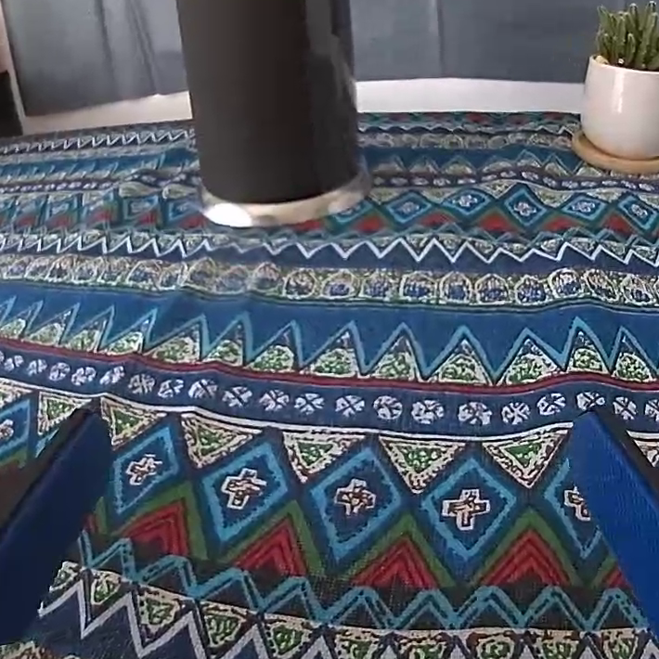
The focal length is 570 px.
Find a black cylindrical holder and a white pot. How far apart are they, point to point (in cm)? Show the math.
Black cylindrical holder: at (264, 14), depth ≈ 28.5 cm
White pot: at (630, 110), depth ≈ 35.4 cm
Gap in the image plane ≈ 24.8 cm
Depth gap = 35.4 - 28.5 = 6.9 cm
Total distance = sqrt(gap in the image plane^2 + depth gap^2) = sqrt(24.8^2 + 6.9^2) = 25.7 cm
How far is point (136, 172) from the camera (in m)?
0.432
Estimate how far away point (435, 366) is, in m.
0.219
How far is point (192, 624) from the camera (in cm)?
13.0
